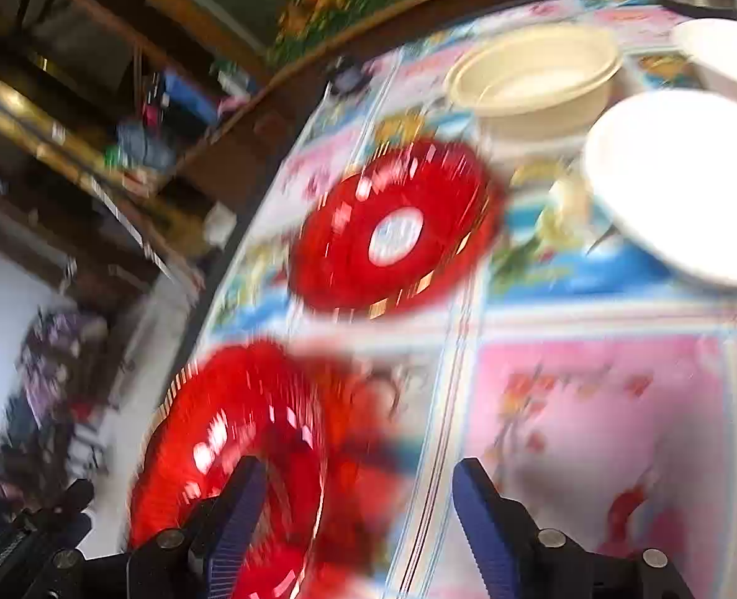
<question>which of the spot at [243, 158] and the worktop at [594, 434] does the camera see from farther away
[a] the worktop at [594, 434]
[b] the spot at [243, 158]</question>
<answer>b</answer>
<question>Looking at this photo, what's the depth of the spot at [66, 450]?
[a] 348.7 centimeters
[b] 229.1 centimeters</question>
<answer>b</answer>
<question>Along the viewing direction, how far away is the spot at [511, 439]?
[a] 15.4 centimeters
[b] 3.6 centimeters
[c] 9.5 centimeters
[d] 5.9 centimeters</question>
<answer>a</answer>
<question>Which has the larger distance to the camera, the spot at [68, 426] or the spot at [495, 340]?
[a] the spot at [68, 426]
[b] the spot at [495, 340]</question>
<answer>a</answer>
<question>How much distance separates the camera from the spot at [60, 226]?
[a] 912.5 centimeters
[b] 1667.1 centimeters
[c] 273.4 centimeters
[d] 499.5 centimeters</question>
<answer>c</answer>
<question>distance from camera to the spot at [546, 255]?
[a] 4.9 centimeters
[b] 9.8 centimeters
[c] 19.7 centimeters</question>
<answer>c</answer>
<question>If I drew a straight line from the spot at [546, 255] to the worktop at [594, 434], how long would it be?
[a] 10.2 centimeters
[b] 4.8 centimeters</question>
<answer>a</answer>
